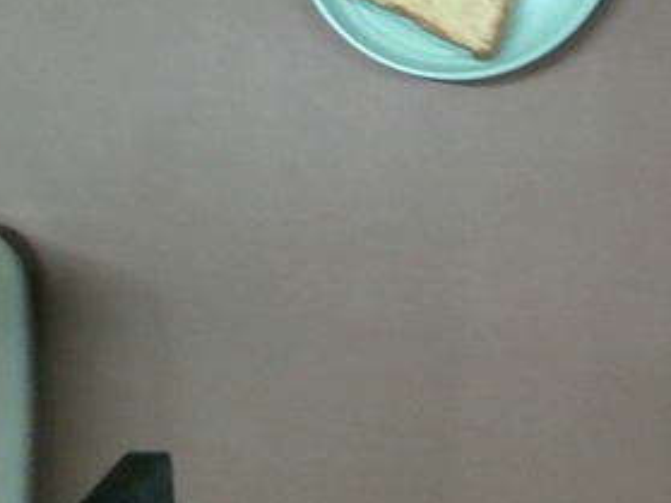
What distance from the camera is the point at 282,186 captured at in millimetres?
595

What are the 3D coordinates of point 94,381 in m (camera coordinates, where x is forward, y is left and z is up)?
(0.642, 0.149, -0.081)

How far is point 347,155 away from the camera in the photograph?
58.1 cm

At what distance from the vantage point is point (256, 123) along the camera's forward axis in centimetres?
59.7

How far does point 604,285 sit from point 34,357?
0.368m

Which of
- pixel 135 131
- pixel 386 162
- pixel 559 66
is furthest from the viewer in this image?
pixel 135 131

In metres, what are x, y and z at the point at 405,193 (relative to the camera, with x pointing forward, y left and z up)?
(0.573, -0.043, 0.036)

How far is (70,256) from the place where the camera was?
64.0cm

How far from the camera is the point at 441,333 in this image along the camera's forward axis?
0.574 meters

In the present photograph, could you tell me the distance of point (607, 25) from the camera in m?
0.528

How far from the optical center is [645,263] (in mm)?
534

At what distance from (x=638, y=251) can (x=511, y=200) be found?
82mm

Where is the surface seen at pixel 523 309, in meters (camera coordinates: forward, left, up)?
(0.558, -0.113, -0.035)

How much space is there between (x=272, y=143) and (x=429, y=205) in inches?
4.18

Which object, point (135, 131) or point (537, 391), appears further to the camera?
point (135, 131)

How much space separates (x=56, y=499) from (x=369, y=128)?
0.314m

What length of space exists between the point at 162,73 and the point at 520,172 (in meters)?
0.236

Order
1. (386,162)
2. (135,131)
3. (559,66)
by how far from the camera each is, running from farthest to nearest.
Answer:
(135,131), (386,162), (559,66)

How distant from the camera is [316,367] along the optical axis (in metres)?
0.599

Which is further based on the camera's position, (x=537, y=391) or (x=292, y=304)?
(x=292, y=304)

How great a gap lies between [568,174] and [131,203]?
0.279 metres

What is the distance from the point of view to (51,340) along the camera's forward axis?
649mm

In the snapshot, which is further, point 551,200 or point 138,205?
point 138,205
